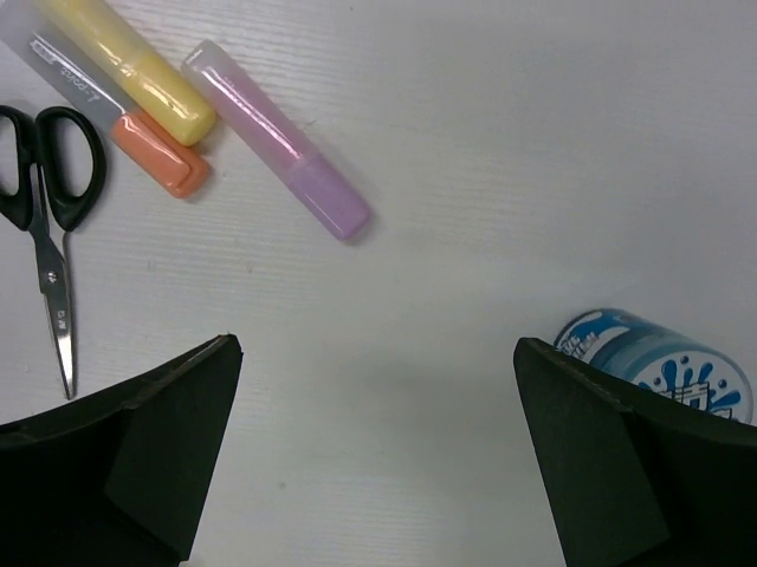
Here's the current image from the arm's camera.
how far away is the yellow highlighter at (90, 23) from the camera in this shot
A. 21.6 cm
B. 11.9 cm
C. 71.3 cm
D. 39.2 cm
A

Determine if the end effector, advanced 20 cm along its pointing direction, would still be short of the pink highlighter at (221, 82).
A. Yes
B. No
B

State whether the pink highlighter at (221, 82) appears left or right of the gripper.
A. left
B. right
A

